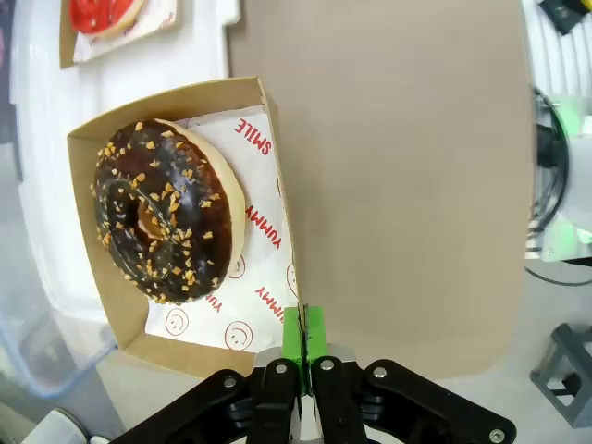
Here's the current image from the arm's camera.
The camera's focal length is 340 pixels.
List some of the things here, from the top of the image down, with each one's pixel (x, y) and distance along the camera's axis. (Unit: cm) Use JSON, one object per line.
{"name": "white plastic tray", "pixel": [50, 101], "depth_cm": 29.3}
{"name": "clear plastic container", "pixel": [24, 108], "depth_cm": 29.2}

